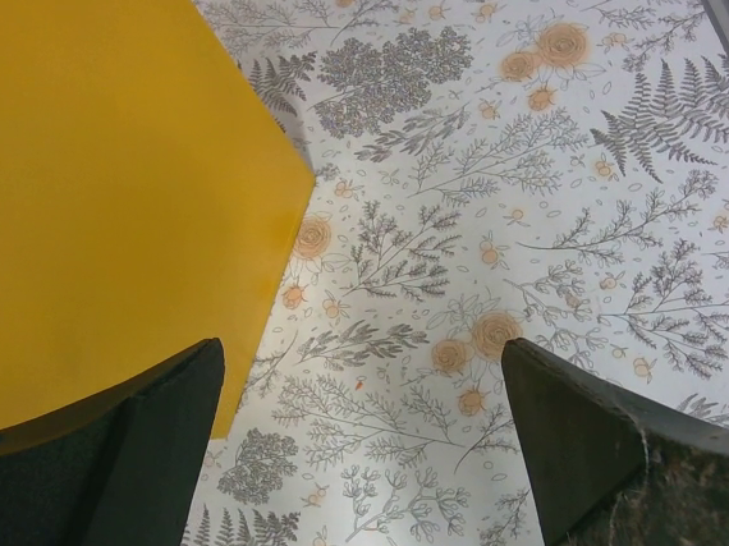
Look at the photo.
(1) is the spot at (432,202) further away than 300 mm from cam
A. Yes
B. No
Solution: A. Yes
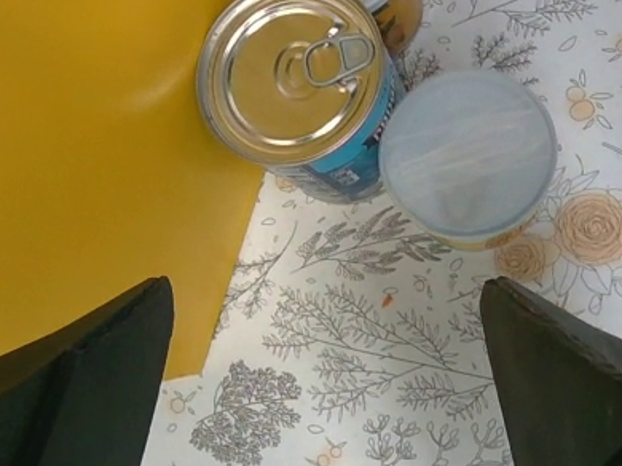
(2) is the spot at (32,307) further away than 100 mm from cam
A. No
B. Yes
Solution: B. Yes
